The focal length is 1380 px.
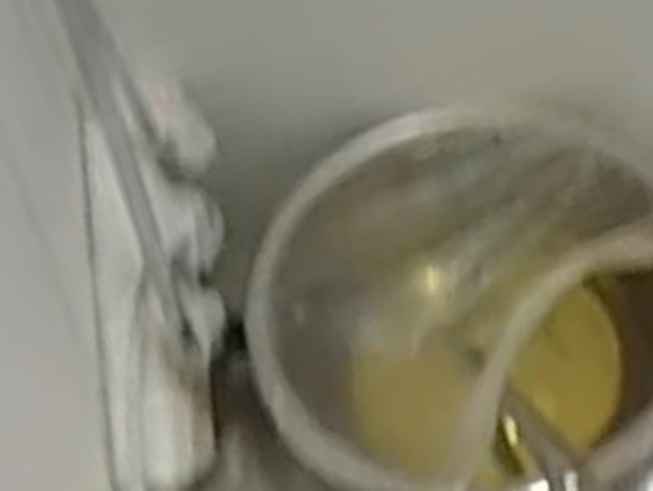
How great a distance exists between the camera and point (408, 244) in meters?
0.673

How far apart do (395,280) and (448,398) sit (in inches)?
2.51

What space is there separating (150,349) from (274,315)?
2.28 inches

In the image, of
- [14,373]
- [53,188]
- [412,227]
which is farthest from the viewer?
[412,227]

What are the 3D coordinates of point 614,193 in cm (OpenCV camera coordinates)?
(14.2, -2.5, 67.2)

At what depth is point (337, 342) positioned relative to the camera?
66.1 centimetres

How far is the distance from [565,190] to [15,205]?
265mm

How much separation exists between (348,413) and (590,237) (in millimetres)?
154

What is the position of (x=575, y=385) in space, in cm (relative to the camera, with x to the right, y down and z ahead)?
(12.9, 7.3, 71.1)

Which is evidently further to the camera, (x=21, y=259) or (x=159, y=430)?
(x=159, y=430)

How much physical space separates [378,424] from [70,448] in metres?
0.149

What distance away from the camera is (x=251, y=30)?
0.721m

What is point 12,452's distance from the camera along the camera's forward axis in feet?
1.759

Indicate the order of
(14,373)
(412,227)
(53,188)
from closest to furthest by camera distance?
1. (14,373)
2. (53,188)
3. (412,227)

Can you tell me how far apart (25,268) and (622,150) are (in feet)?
0.963

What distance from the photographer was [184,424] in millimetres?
663

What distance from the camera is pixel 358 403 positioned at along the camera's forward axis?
0.675 meters

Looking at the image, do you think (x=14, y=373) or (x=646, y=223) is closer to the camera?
(x=14, y=373)

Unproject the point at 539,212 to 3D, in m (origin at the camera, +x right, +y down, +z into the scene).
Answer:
(0.106, -0.016, 0.683)

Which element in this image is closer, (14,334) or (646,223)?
(14,334)

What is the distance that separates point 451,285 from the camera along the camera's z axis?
0.691 meters

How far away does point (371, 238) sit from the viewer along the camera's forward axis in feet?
2.188

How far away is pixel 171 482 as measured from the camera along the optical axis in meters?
0.660
